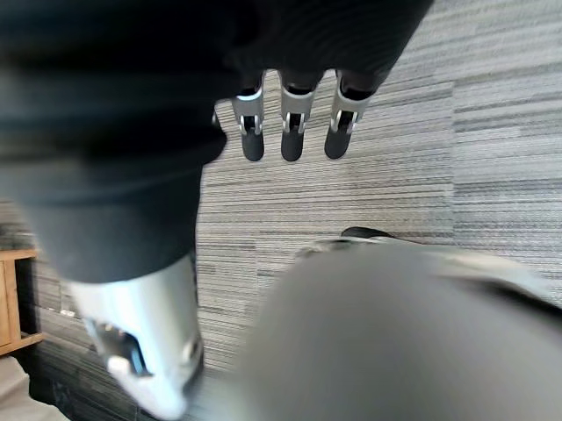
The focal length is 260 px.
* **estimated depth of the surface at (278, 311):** 15.1 centimetres
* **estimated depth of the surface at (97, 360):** 98.4 centimetres
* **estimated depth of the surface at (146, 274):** 6.3 centimetres
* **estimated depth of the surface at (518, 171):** 46.2 centimetres
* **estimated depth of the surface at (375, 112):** 54.6 centimetres
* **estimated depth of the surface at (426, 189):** 51.8 centimetres
